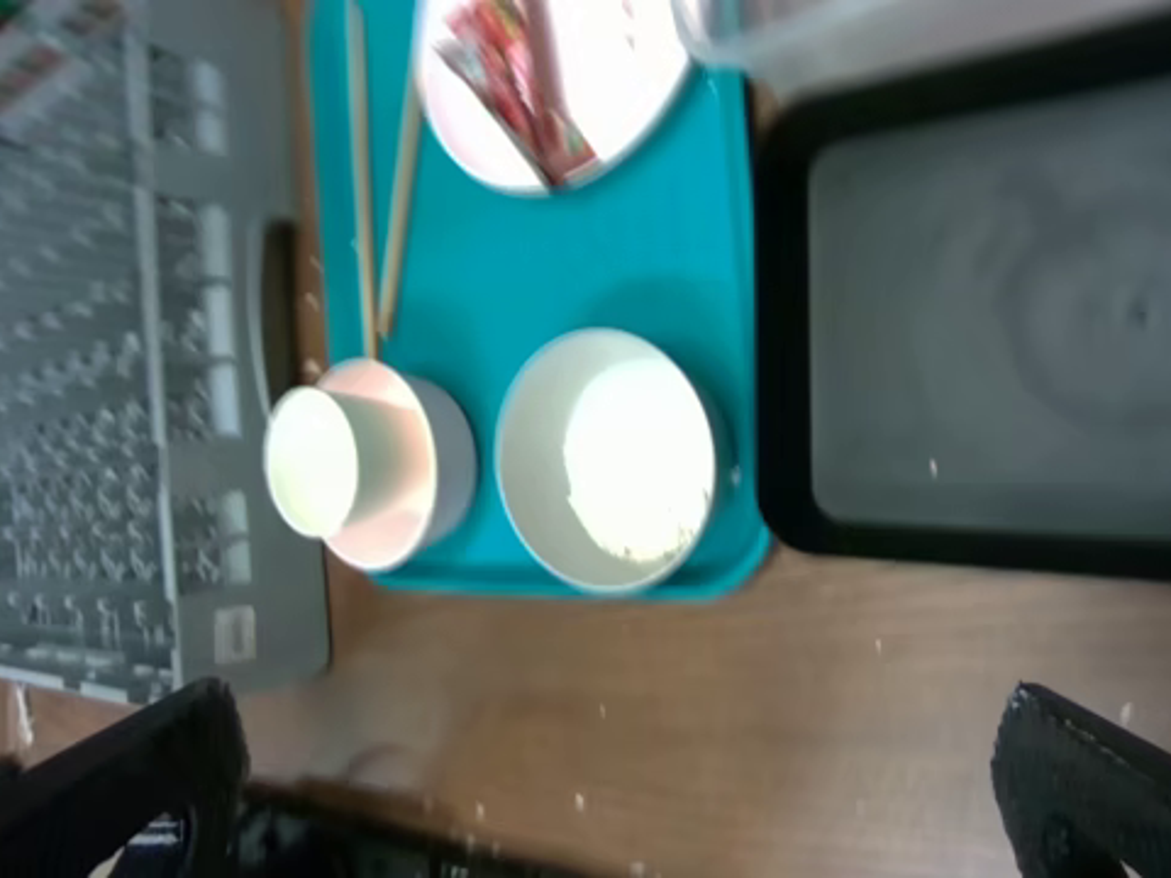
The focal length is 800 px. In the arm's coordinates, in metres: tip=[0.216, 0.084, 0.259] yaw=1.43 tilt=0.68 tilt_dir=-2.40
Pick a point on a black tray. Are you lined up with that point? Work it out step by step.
Black tray: at (1079, 223)
Spot straight below the gripper: (967, 515)
Gap right in the picture ≈ 0.038 m
Gap up in the picture ≈ 0.114 m
Picture right, in the arm's axes = (cos(yaw), sin(yaw)) = (cos(1.43), sin(1.43)) = (0.140, 0.990)
Picture up, in the arm's axes = (-sin(yaw), cos(yaw)) = (-0.990, 0.140)
Move = gap right × picture right + gap up × picture up = 0.038 × (0.140, 0.990) + 0.114 × (-0.990, 0.140) = (-0.108, 0.054) m
New position = tip + move = (0.216, 0.084) + (-0.108, 0.054) = (0.108, 0.138) m
Length of the move = √((-0.108)² + 0.054²) = 0.121 m
Lined up (within 0.02 m)? 0.121 ≥ 0.02, so no
